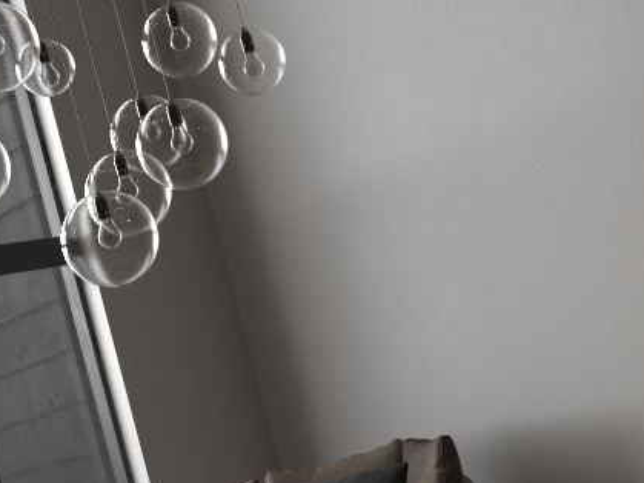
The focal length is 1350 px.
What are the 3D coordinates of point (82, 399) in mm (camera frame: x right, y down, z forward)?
(-1407, 927, 7852)

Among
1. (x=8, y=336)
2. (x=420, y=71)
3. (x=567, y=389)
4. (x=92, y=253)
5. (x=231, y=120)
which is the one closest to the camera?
(x=92, y=253)

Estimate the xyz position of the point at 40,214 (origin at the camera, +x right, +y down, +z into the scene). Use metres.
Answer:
(-1.67, -0.15, 8.01)

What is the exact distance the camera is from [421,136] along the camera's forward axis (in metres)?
7.13

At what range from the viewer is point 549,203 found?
21.6 ft

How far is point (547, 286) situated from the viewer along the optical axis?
6633mm

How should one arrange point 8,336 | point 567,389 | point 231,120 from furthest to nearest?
point 231,120 > point 8,336 > point 567,389

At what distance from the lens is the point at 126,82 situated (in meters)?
8.34

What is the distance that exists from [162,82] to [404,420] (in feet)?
8.80

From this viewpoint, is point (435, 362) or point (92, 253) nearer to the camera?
point (92, 253)

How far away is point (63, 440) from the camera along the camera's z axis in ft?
25.3

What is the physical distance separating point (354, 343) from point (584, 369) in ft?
5.26

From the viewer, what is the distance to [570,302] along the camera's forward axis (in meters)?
6.54

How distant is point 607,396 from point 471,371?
0.86m

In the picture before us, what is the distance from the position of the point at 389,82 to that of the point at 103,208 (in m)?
4.18

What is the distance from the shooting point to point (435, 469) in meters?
6.26

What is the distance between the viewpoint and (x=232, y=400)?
8.21 meters

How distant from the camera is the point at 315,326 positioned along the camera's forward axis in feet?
26.0

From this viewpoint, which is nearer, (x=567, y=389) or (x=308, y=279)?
(x=567, y=389)

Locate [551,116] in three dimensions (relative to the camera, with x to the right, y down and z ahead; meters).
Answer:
(1.10, -0.60, 6.51)

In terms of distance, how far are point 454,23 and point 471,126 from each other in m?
0.52

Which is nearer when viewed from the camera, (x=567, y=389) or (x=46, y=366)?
(x=567, y=389)

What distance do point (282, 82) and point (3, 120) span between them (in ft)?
5.47
